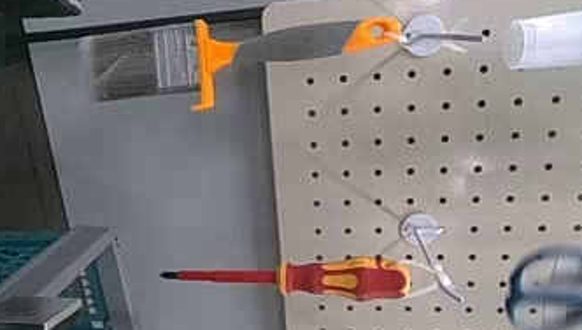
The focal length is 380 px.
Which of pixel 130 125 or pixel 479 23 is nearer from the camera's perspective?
pixel 479 23

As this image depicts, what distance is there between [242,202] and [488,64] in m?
0.264

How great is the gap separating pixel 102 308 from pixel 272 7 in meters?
0.287

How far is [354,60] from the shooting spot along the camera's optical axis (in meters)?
0.333

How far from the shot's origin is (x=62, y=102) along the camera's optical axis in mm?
395

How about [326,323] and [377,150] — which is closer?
[377,150]

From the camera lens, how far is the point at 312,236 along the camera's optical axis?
0.381 meters

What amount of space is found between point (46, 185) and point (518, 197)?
1.572 ft

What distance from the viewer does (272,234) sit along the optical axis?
41.7 cm

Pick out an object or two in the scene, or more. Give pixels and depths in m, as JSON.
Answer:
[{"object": "hanging yellow paint brush", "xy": [205, 65], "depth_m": 0.278}]

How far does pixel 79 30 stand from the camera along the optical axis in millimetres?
348

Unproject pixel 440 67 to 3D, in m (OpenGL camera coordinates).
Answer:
(0.126, 0.083, -0.328)

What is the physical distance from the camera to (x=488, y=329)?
0.392m

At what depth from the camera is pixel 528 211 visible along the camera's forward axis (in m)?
0.356

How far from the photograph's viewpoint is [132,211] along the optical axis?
1.397ft

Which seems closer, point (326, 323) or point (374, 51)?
point (374, 51)

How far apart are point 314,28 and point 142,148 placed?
9.23 inches

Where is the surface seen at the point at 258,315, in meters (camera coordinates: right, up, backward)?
(-0.039, -0.177, -0.447)
